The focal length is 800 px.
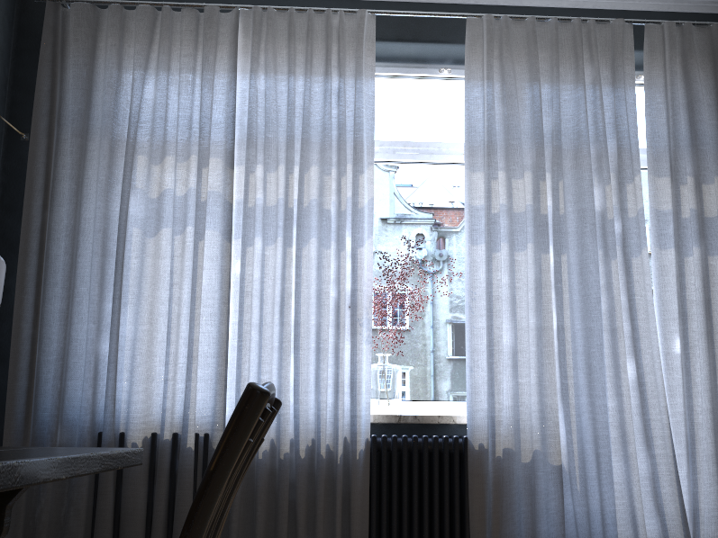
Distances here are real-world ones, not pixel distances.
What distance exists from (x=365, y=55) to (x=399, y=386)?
1.60m

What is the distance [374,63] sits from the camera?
12.8 ft

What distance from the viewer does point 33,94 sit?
156 inches

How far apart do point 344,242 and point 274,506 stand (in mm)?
1208

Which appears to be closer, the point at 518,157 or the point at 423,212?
the point at 518,157

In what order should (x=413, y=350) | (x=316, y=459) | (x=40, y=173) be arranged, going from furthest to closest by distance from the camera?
1. (x=413, y=350)
2. (x=40, y=173)
3. (x=316, y=459)

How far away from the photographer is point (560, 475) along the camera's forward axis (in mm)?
3480

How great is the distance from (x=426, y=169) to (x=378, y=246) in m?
0.49

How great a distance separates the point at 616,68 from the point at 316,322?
6.25 feet

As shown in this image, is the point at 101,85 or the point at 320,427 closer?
the point at 320,427

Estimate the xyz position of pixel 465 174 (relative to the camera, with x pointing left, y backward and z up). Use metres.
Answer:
(-0.51, -3.81, 0.45)

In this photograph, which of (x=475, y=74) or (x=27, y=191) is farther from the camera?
(x=475, y=74)

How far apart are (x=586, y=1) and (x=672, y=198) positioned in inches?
45.8

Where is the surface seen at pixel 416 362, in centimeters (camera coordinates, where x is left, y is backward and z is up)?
(-29, -399, -47)

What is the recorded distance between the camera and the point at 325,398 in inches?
138

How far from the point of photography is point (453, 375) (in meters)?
3.99

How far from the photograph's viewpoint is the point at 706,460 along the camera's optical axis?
11.8ft

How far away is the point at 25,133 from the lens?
391cm

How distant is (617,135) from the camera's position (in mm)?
3825

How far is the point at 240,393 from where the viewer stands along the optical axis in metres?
3.49

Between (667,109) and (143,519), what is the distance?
310cm

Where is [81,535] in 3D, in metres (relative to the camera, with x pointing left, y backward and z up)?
(1.18, -3.38, -1.14)

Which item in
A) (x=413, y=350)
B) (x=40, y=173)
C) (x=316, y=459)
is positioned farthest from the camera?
(x=413, y=350)
